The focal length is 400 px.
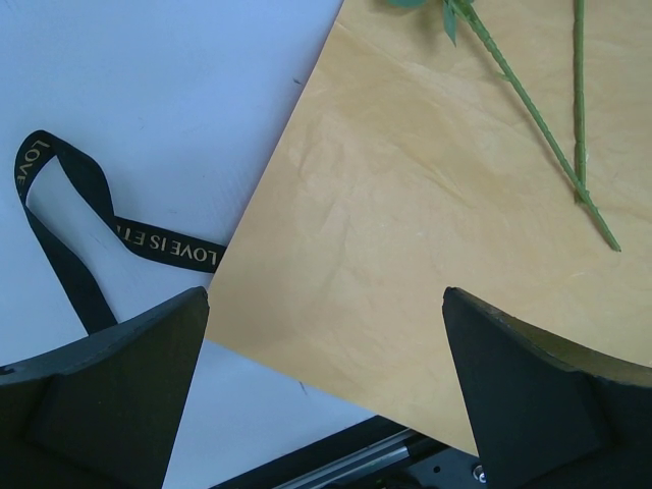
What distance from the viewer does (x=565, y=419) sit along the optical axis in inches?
2.85

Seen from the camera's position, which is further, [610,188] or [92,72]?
[610,188]

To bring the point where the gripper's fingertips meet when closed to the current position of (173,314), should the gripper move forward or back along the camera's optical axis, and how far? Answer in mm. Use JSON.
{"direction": "back", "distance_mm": 32}

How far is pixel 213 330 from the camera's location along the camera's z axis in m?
0.30

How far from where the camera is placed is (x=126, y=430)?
0.09 m

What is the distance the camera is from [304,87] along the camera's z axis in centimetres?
28.7

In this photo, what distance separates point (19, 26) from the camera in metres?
0.26

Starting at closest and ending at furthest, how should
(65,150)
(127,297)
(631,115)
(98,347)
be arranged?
(98,347) → (65,150) → (127,297) → (631,115)

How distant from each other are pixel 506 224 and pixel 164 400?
11.23 inches

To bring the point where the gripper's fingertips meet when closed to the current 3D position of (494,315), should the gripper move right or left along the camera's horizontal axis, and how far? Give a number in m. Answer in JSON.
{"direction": "right", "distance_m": 0.048}

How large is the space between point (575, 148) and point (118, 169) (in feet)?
1.14

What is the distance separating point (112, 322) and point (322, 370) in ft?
0.53

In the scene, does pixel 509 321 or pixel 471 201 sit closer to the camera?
pixel 509 321

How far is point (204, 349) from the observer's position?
0.31m

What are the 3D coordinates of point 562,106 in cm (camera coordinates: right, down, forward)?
(18.4, -11.3, 30.9)

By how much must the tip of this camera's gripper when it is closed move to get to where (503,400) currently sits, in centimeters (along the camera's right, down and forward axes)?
(4.5, 2.0, -5.1)

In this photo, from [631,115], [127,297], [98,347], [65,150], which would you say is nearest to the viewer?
[98,347]

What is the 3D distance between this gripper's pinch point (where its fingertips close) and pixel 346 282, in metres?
0.16

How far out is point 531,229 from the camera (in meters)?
0.32

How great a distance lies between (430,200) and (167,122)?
0.20 meters

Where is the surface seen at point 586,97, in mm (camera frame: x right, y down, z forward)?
(203, -120, 309)

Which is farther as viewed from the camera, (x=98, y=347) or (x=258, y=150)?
(x=258, y=150)

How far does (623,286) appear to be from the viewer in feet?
1.10

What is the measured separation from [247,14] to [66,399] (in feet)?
0.92

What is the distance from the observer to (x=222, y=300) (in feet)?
0.98

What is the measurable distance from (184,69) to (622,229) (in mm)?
366

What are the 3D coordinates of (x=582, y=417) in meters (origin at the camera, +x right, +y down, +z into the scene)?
(0.044, 0.028, 0.068)
